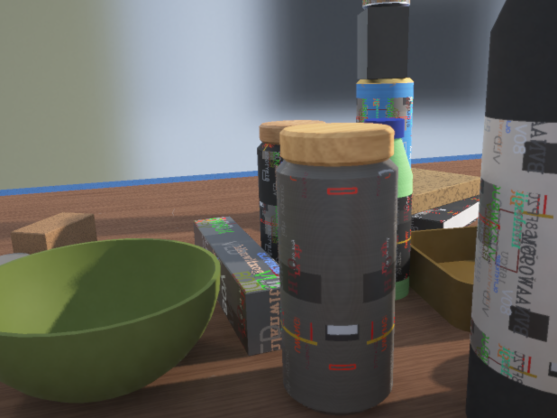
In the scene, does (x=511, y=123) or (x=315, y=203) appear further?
(x=315, y=203)

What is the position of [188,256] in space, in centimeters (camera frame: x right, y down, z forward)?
(-6.1, 3.3, 34.9)

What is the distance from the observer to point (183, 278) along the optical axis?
0.352 m

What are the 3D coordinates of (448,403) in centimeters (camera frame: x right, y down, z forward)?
(9.0, 10.3, 27.0)

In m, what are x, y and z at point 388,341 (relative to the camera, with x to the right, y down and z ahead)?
(0.056, 0.067, 0.258)

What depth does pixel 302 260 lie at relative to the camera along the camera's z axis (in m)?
0.242

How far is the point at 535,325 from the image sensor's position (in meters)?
0.208

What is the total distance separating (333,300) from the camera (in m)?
0.241

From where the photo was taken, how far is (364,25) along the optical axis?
1.881 feet

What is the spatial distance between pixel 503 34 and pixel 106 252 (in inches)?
11.24

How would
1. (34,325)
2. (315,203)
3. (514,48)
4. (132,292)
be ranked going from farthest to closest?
(132,292) > (34,325) > (315,203) > (514,48)

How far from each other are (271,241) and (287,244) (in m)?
0.179

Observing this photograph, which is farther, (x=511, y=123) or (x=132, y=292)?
(x=132, y=292)

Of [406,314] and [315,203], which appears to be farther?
[406,314]

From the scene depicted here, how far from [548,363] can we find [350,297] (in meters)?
0.086

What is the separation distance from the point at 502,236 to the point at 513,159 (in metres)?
0.033

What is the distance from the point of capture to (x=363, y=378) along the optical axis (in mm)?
252

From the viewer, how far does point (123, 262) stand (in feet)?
1.202

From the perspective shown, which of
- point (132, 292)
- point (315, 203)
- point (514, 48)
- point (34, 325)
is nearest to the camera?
point (514, 48)

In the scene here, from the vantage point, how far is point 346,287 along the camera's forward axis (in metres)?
0.238

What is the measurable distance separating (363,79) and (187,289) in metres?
0.355

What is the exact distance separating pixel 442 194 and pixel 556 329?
0.389 m

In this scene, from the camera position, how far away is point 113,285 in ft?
1.191
